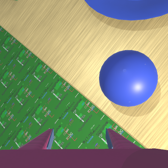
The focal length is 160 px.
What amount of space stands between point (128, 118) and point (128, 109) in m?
0.012

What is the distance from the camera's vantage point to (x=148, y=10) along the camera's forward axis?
215 millimetres

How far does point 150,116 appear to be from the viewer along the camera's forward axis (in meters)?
0.201

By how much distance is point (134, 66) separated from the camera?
156mm

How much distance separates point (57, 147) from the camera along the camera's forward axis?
96.3 centimetres

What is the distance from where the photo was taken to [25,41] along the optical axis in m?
0.295

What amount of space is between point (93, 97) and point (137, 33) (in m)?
0.110

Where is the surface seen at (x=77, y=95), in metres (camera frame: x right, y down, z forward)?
(-0.038, 0.069, 0.991)

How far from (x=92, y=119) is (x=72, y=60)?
72.1 centimetres

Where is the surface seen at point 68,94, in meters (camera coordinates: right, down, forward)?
(-0.097, 0.066, 1.012)

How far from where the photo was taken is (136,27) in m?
0.231

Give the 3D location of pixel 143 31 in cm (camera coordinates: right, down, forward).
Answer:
(8.5, -7.4, 22.6)

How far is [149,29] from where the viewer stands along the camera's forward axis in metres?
0.224

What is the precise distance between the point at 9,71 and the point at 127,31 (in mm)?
1162

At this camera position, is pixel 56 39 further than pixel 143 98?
Yes

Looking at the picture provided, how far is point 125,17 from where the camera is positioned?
0.217 meters

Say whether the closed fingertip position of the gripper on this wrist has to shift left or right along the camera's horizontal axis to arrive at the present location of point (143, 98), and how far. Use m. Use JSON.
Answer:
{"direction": "right", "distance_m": 0.064}

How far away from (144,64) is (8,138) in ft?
3.831

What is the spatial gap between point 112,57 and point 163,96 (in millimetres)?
87

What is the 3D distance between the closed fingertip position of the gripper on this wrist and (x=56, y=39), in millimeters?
204

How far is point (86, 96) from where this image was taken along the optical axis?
9.20 inches
